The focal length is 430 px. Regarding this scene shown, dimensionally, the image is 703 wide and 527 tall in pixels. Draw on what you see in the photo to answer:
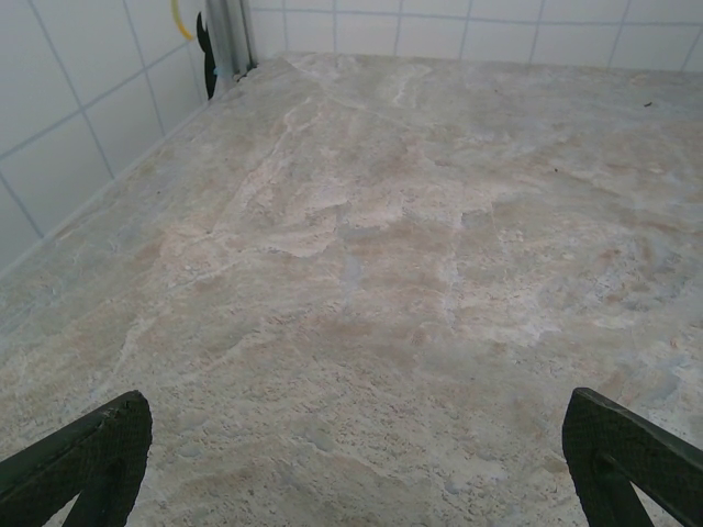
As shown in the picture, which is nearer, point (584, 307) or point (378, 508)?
point (378, 508)

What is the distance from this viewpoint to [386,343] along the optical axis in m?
0.186

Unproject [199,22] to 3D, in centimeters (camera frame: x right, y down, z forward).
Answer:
(-16.0, -25.8, 45.3)

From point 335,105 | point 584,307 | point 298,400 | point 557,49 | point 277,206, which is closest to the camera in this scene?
point 298,400

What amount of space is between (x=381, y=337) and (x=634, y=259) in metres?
0.141

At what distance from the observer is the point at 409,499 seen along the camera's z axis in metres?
0.139

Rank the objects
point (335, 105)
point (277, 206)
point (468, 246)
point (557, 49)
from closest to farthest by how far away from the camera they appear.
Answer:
point (468, 246)
point (277, 206)
point (335, 105)
point (557, 49)

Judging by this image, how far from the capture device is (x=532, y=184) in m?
0.274

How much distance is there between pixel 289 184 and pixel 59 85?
0.188 meters

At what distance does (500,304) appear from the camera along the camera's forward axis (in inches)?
7.89

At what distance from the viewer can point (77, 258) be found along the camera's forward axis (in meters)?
0.234

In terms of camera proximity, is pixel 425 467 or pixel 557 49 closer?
pixel 425 467

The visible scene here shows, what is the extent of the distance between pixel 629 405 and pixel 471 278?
8.4 centimetres

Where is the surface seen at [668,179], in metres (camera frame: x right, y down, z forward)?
(0.206, -0.056, 0.275)

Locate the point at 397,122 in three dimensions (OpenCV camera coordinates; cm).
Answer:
(3.8, -11.6, 34.8)

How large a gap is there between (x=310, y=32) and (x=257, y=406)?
1.516 feet

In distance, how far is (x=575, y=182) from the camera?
0.275 meters

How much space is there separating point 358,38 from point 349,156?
255 millimetres

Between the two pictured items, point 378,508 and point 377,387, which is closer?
point 378,508

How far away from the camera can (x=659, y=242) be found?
0.753ft

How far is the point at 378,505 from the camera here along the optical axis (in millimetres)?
138

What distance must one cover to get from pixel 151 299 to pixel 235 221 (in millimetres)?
69

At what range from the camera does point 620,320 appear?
0.627 feet
